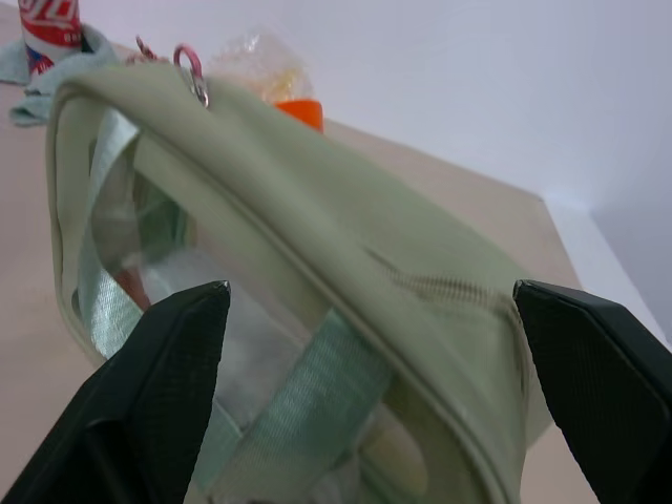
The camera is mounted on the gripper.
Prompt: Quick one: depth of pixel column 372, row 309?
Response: 9.2 cm

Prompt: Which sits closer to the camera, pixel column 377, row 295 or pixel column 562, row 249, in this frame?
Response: pixel column 377, row 295

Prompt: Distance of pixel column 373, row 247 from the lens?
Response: 10.5 cm

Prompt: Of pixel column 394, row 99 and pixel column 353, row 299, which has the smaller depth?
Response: pixel column 353, row 299

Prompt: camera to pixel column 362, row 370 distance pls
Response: 9.5 cm

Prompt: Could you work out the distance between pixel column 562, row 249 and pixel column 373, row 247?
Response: 49.5 cm

